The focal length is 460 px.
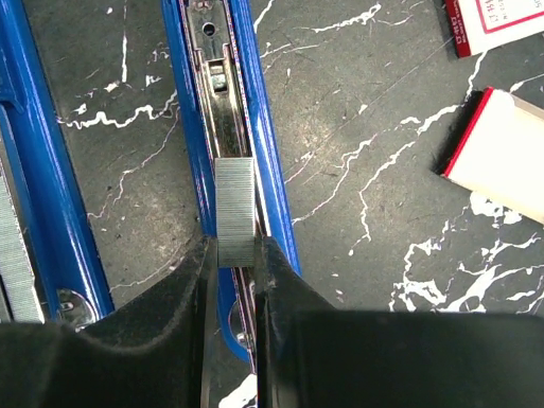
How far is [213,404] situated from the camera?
0.20 meters

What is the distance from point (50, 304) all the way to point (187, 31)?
10.8 centimetres

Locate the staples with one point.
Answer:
(237,201)

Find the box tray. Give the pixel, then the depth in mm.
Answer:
(515,149), 187 mm

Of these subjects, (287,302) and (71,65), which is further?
(71,65)

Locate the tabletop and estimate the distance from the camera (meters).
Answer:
(383, 283), 0.197 meters

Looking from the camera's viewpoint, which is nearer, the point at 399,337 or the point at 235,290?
the point at 399,337

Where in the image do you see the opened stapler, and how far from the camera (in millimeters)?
(218, 70), 151 millimeters

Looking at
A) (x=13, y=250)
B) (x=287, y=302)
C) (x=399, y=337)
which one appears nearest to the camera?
(x=399, y=337)

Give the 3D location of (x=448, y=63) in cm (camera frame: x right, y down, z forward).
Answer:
(7.0, -5.6, 18.2)

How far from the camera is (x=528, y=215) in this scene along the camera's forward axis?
18.9 cm

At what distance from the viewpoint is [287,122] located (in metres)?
0.18

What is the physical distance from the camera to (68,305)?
0.18 meters

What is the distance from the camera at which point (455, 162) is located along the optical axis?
0.588 feet

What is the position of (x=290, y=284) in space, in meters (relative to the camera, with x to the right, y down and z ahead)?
(0.004, 0.017, 0.099)

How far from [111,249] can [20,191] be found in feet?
0.14

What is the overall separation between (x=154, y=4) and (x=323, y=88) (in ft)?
0.24

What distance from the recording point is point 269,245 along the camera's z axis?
0.13 m

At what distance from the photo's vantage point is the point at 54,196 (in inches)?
6.72

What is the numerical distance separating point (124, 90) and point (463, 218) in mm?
147

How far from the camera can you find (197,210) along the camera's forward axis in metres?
0.18
